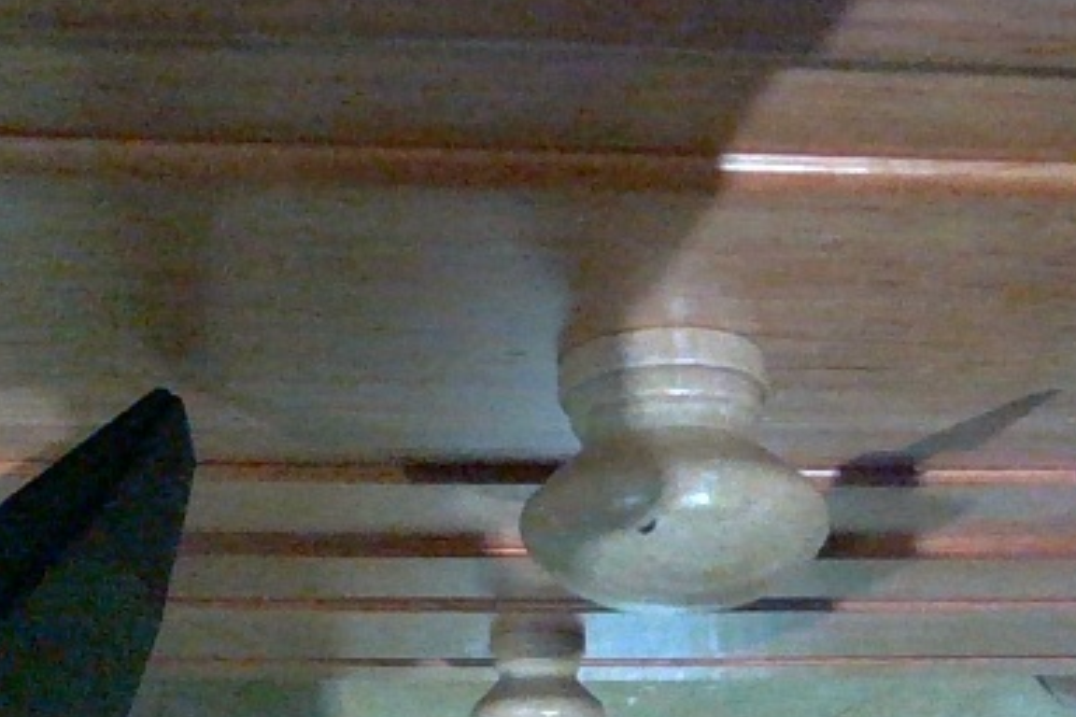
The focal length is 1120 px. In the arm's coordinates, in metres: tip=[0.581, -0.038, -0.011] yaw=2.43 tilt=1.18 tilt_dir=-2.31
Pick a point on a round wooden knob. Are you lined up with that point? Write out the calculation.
Round wooden knob: pixel (673, 494)
Spot straight below the gripper: (632, 441)
Offset right in the image ≈ 0.000 m
Offset up in the image ≈ -0.012 m
Image right, in the arm's axes = (cos(yaw), sin(yaw)) = (cos(2.43), sin(2.43)) = (-0.757, 0.653)
Image up, in the arm's axes = (-sin(yaw), cos(yaw)) = (-0.653, -0.757)
Move = offset right · image right + offset up · image up = 0.000 · (-0.757, 0.653) + (-0.012) · (-0.653, -0.757) = (0.008, 0.009) m
New position = tip + move = (0.581, -0.038) + (0.008, 0.009) = (0.589, -0.029) m
Length of the move = √(0.008² + 0.009²) = 0.012 m
Lined up (within 0.02 m)? 0.012 < 0.02, so yes
